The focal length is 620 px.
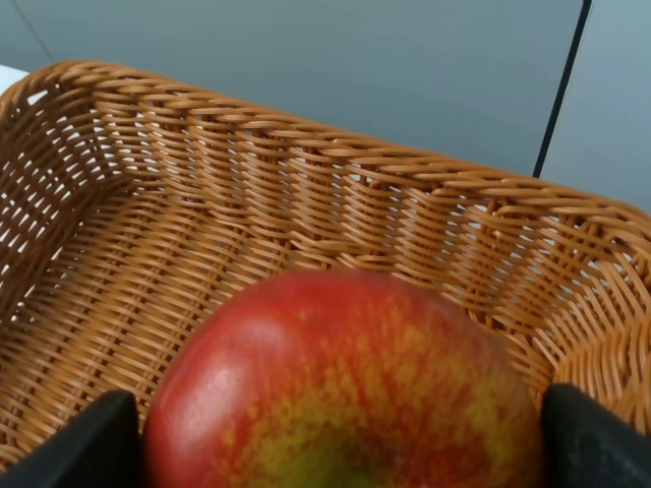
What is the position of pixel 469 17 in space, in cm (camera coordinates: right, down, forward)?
(8.8, -14.2, 38.9)

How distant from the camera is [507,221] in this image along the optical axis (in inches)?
9.46

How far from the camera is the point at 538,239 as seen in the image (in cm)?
24.0

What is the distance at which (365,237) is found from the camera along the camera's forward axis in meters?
0.28

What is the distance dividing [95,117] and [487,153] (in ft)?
1.02

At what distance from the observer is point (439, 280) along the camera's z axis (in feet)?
0.90

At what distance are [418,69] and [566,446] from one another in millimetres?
380

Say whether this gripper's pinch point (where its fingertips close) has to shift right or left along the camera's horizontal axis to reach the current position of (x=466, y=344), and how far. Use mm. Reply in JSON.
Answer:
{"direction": "right", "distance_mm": 20}

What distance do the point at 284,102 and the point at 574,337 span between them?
0.38 metres

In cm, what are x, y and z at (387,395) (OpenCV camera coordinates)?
(0.9, 2.3, 9.5)

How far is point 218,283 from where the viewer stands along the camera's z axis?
0.984ft

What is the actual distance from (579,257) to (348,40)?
0.911ft

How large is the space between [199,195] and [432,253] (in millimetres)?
123

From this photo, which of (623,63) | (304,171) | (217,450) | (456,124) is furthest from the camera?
(456,124)

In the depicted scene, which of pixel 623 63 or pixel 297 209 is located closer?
pixel 297 209

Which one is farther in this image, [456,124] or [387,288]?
[456,124]

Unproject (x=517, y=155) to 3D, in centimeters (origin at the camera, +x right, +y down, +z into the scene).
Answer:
(14.9, -7.1, 48.9)

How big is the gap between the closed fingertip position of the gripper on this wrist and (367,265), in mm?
167

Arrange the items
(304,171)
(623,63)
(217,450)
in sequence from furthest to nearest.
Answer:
1. (623,63)
2. (304,171)
3. (217,450)

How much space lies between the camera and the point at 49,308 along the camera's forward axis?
0.30 m

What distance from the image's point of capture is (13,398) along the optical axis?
282 millimetres

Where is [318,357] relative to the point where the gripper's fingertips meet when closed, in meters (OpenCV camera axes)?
(-0.004, -0.013, -0.025)

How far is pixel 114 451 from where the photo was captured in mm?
105

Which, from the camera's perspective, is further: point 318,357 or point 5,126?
point 5,126

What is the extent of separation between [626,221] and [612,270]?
19 millimetres

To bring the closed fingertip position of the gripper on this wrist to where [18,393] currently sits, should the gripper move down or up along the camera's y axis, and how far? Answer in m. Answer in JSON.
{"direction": "down", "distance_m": 0.037}

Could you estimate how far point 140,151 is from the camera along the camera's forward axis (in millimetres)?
315
